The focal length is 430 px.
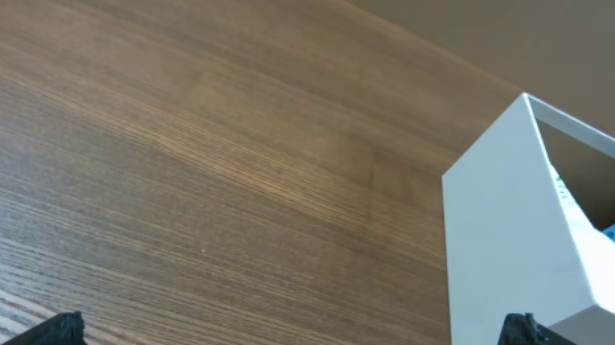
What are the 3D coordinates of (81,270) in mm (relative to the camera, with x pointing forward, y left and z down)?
(216, 117, 51)

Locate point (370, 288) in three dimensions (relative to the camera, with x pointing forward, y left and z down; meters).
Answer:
(0.283, -0.042, 0.077)

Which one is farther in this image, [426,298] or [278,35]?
[278,35]

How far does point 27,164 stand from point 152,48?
15.4 centimetres

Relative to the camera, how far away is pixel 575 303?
0.21 m

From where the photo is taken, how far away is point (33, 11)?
327mm

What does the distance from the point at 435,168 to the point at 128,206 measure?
272 millimetres

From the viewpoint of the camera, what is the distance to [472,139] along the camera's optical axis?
1.532 feet

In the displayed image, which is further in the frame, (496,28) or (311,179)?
(496,28)

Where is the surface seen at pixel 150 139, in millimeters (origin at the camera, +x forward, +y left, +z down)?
(290, 107, -22)

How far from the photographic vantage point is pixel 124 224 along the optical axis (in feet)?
0.79

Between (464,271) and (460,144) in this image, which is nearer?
(464,271)

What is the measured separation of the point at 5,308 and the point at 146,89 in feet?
0.59

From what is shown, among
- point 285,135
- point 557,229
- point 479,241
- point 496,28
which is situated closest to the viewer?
point 557,229

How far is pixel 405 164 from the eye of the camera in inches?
15.28

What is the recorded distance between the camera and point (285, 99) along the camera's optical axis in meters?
0.38

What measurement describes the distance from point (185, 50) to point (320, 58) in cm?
14.5

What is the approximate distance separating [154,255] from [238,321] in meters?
0.06

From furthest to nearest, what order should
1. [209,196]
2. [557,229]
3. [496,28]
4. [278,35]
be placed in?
[496,28]
[278,35]
[209,196]
[557,229]

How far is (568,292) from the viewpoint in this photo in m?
0.21

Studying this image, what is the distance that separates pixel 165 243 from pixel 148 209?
26 mm

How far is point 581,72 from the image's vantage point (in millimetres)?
602

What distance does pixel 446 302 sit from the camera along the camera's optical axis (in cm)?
30.1
